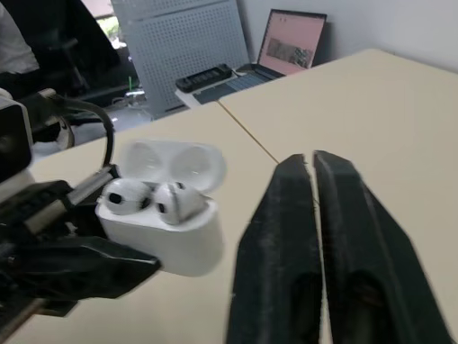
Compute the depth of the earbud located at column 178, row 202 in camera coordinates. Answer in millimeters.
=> 135 millimeters
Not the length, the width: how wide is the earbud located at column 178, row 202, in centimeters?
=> 1.7 centimeters
